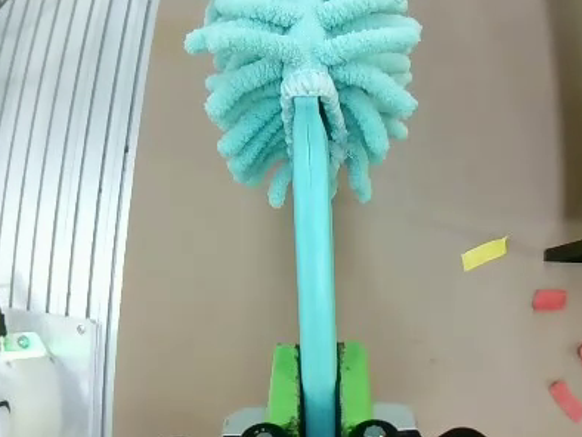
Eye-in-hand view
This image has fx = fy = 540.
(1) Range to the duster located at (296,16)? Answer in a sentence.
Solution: It's 13.5 centimetres away.
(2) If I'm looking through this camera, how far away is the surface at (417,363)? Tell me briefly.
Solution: Roughly 44.7 centimetres from the viewpoint.
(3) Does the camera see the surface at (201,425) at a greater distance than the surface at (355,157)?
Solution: Yep.
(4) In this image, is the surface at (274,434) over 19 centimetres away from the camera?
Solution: Nope.
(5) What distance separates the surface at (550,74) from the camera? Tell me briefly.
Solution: 45.3 centimetres or so.
